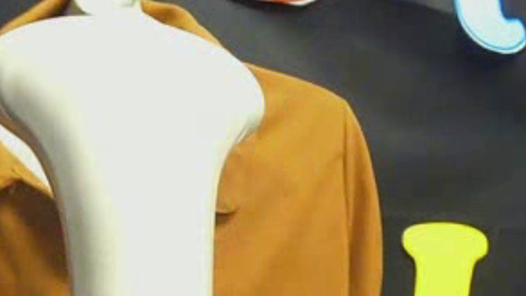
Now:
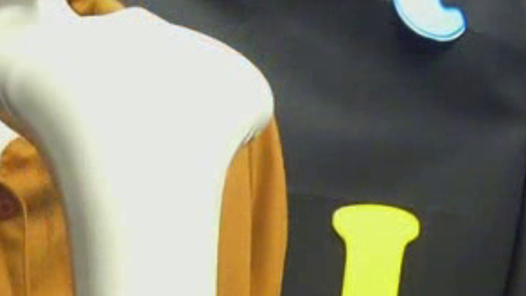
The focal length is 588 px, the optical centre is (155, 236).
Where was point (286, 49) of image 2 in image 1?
[350, 64]
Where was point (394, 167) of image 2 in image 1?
[461, 184]
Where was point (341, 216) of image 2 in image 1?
[411, 235]
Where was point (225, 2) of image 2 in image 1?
[288, 18]
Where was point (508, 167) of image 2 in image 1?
out of view
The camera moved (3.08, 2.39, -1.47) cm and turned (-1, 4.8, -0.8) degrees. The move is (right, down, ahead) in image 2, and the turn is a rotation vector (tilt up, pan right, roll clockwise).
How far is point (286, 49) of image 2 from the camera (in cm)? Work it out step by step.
In image 1: (350, 64)
Lens distortion: too large to triangulate
Depth ≈ 86.1 cm
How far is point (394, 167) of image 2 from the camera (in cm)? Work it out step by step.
In image 1: (461, 184)
Lens distortion: too large to triangulate
Depth ≈ 91.2 cm
